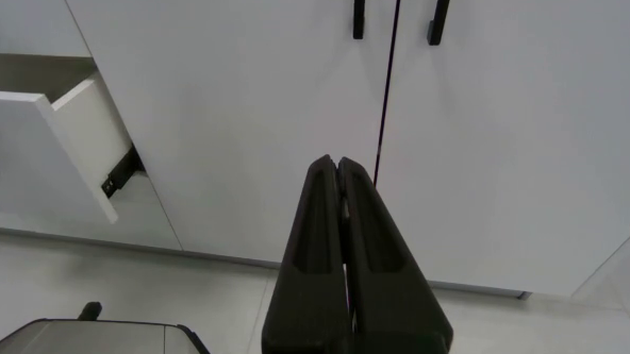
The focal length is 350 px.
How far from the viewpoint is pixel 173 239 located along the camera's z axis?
70.4cm

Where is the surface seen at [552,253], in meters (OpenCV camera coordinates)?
(0.365, 0.118, 0.533)

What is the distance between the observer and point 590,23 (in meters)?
0.319

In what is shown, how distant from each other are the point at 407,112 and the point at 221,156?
273 millimetres

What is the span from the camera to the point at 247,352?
0.677 meters

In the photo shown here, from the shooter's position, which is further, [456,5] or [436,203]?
[436,203]

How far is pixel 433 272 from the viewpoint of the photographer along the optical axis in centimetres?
62.2

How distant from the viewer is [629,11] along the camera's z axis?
307 mm

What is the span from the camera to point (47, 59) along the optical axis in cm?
48.2

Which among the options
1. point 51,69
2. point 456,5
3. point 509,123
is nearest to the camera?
point 456,5

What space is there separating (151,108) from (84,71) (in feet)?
0.347

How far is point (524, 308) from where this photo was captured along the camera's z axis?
718mm

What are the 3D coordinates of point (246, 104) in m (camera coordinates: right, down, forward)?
(-0.088, -0.093, 0.449)

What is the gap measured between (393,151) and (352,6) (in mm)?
187

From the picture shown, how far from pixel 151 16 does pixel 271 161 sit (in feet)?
0.760

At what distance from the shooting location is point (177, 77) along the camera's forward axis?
0.439m

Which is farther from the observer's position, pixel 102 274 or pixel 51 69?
pixel 102 274
